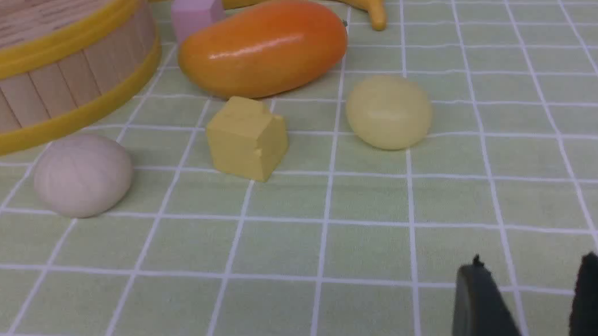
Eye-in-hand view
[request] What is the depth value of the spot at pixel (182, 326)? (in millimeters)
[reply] 250 mm
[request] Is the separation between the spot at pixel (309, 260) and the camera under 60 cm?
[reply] Yes
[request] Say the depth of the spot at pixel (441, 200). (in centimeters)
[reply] 29.6 cm
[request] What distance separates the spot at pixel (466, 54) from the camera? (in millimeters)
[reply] 412 mm
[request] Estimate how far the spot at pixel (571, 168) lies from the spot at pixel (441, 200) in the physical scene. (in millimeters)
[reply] 85 mm
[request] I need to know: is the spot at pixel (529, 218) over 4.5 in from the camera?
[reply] Yes
